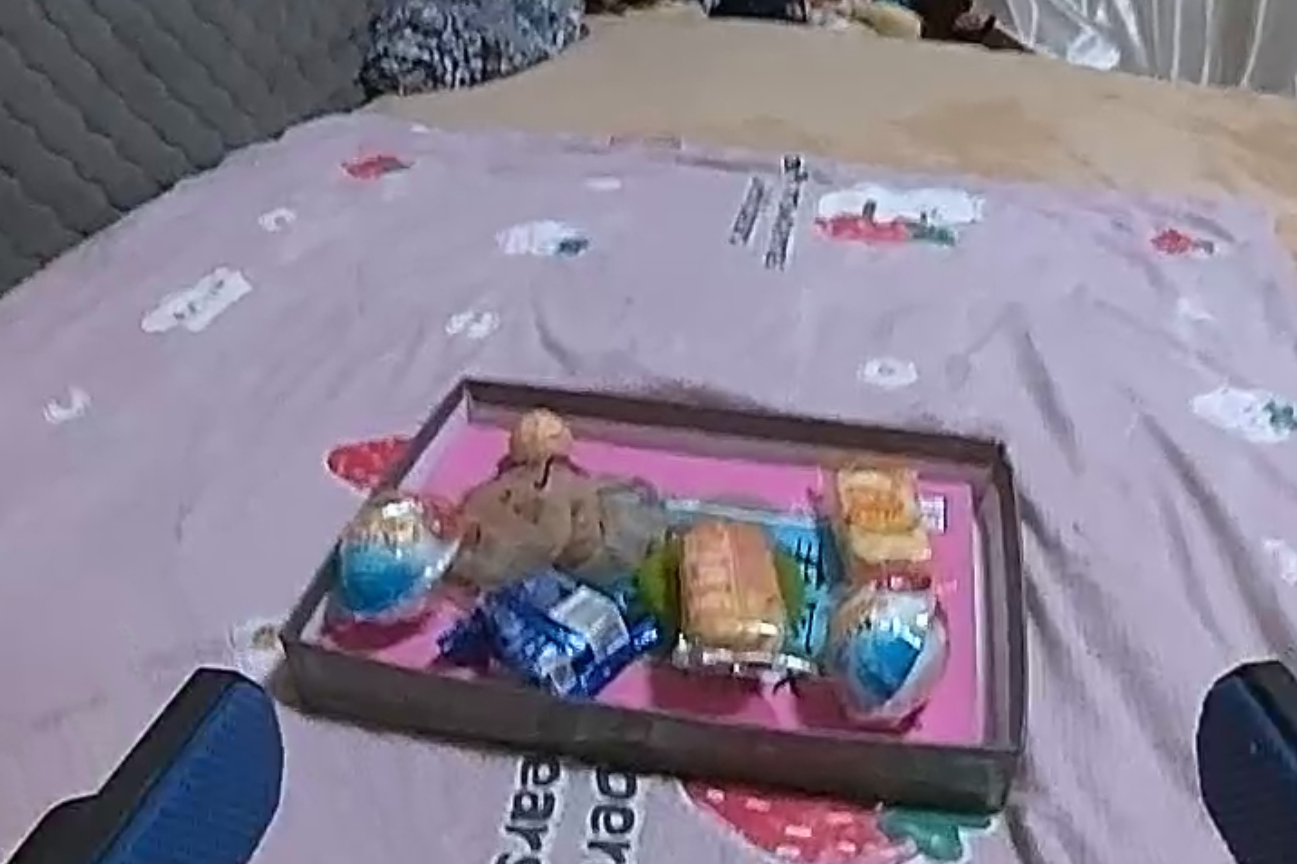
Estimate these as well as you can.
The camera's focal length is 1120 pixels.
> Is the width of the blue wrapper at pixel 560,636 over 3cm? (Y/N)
Y
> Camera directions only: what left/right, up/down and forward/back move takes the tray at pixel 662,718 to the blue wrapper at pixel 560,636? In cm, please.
left by 4.5cm / up by 2.1cm / forward by 3.9cm
